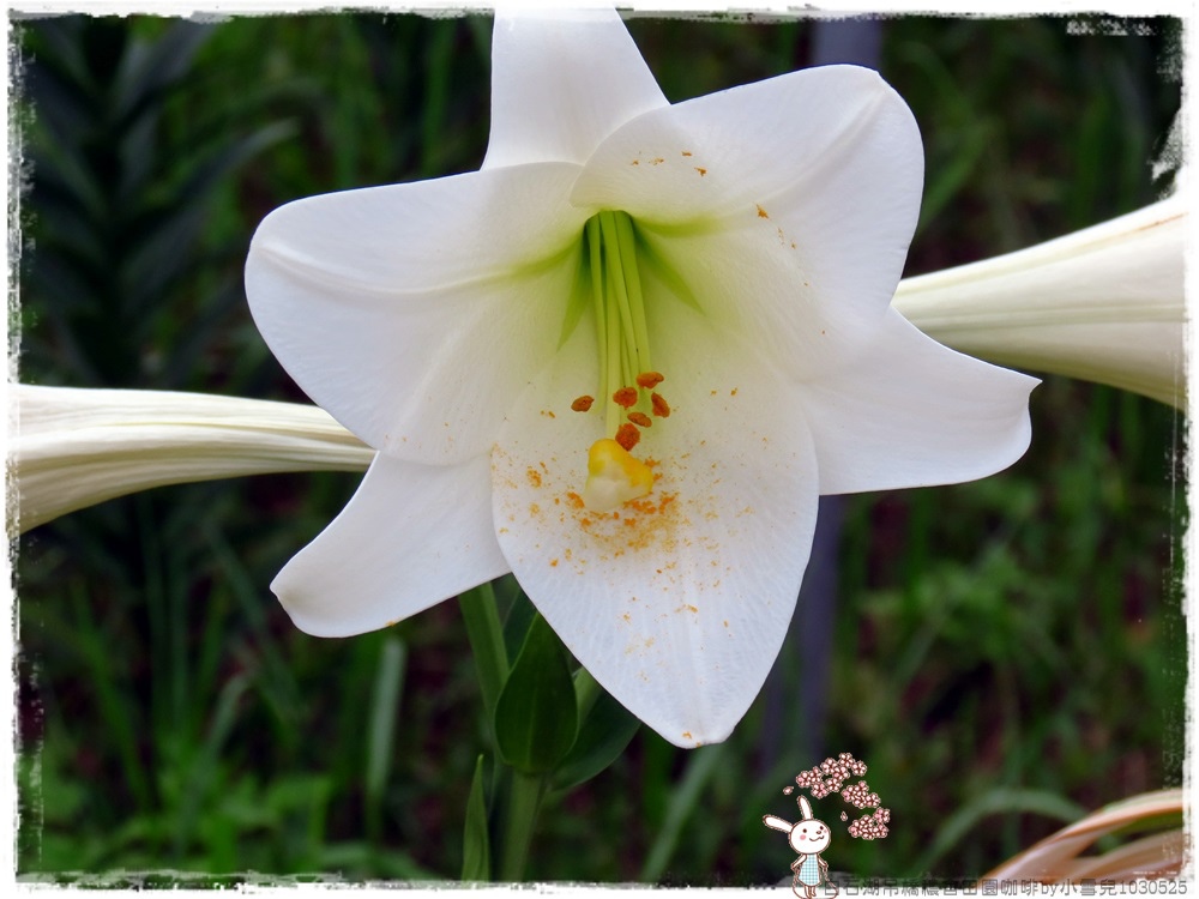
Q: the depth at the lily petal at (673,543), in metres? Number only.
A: 0.326
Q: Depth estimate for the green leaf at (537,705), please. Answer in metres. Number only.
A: 0.330
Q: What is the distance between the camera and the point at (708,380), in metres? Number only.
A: 0.344
